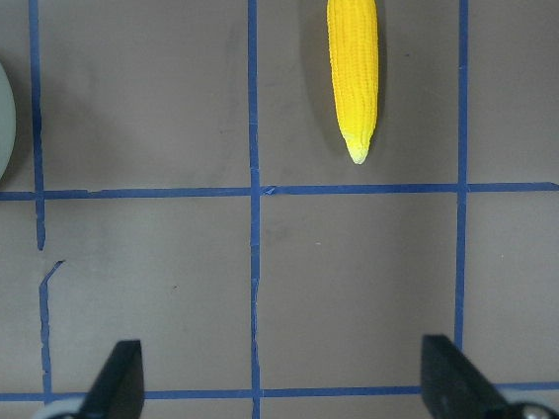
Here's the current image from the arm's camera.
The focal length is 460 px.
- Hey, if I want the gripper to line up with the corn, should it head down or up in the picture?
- up
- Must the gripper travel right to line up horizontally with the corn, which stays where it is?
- yes
